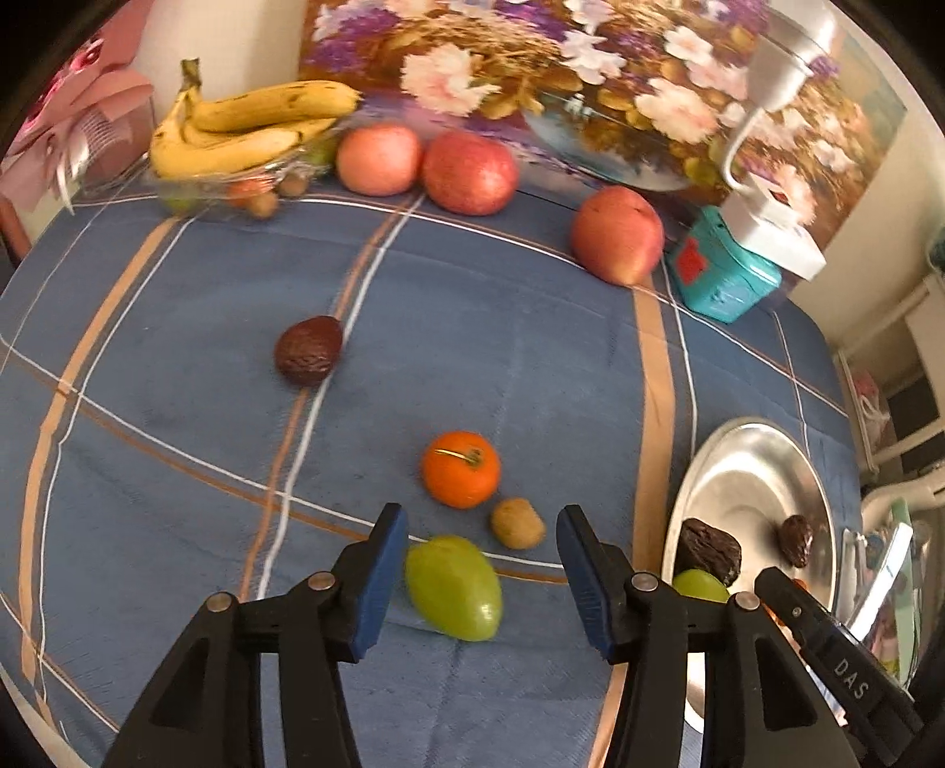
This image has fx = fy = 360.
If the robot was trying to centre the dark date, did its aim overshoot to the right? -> Yes
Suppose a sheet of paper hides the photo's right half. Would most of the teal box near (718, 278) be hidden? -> Yes
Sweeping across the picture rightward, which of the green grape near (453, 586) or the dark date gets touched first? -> The dark date
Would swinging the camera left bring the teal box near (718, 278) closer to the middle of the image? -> No
